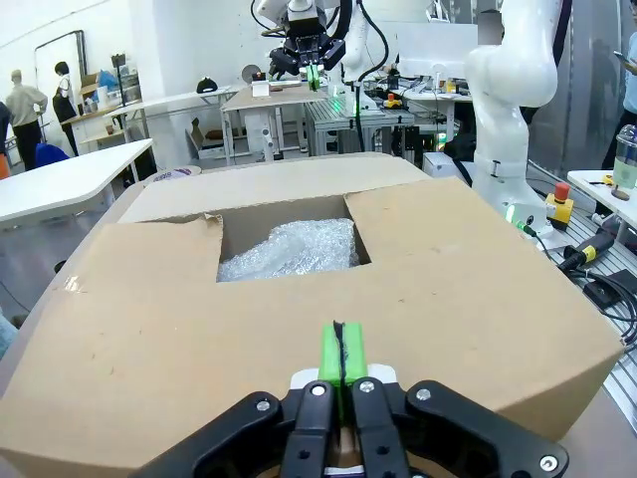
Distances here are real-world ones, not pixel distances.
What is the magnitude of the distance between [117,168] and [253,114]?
1188 millimetres

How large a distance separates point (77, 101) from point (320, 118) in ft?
13.193

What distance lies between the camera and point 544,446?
0.213 feet

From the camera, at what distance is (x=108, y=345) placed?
17.8cm

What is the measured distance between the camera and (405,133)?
7.242 feet

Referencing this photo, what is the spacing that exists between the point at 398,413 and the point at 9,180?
5.537 ft

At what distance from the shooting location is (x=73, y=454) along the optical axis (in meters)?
0.114

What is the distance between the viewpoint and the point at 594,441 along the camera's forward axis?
7.13 inches

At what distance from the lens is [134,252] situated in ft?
0.882

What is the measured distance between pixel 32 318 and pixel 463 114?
270.9 centimetres

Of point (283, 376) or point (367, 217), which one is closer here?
point (283, 376)

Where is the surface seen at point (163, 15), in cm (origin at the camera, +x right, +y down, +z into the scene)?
(-163.5, -243.2, 307.2)

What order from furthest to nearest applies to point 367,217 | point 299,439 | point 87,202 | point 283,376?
point 87,202 → point 367,217 → point 283,376 → point 299,439

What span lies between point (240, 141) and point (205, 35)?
58.20 inches

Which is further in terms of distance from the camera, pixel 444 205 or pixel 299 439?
pixel 444 205

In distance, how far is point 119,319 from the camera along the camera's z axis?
0.197 meters

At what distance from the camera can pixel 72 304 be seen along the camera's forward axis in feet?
0.691

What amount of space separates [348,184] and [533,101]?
40.9cm

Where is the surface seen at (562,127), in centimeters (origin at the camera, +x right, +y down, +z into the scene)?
(238.4, -111.4, 279.7)

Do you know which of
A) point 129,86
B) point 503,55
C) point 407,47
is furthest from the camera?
point 129,86

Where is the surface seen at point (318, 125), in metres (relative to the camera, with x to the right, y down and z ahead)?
(0.008, -0.699, 2.083)

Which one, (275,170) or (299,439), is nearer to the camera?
(299,439)

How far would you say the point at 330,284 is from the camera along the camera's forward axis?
21.9cm
